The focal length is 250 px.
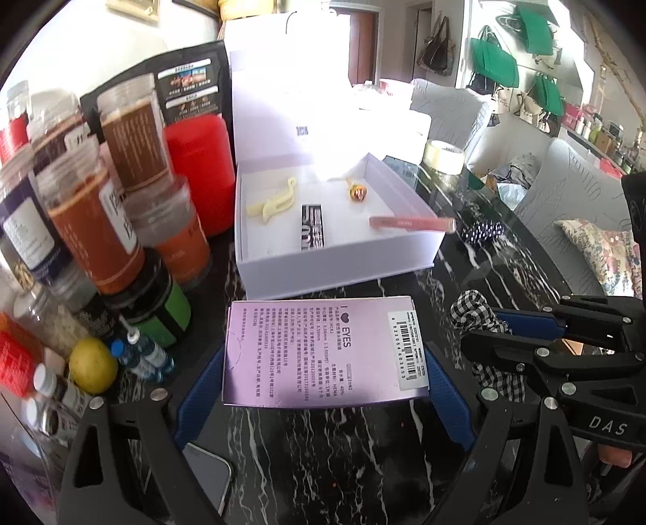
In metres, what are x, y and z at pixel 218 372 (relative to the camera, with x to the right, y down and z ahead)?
(-0.045, 0.043, 0.094)

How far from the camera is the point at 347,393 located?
9.3 centimetres

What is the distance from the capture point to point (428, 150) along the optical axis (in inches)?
18.90

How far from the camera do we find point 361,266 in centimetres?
25.1

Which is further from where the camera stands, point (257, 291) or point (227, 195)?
point (227, 195)

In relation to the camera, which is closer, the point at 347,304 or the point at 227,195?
the point at 347,304

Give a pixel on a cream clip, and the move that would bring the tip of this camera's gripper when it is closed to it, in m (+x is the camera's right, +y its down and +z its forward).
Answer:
(272, 201), offset (-0.067, -0.133, 0.195)

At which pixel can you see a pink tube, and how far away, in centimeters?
(411, 222), 25.2 centimeters

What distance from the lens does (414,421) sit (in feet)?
0.56

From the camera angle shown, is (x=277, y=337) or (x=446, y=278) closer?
(x=277, y=337)

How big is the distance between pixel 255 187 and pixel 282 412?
0.33 m

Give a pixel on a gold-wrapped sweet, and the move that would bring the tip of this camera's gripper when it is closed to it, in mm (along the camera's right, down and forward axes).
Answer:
(357, 192), offset (53, -155, 220)

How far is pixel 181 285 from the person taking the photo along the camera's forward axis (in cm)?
24.2

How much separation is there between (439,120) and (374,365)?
2.844ft

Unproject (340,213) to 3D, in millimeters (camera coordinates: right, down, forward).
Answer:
(27, -86, 347)

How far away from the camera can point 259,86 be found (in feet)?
1.13

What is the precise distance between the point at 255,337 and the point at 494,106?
229.2 centimetres

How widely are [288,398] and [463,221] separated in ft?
1.27

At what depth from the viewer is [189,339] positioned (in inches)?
8.43

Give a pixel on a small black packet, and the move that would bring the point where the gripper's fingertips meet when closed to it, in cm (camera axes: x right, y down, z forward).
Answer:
(313,225), offset (-1.1, -9.2, 16.4)

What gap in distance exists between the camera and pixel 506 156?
1686 millimetres

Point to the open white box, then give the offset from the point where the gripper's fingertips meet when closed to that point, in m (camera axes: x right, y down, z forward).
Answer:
(339, 266), offset (0.017, -0.042, 0.111)
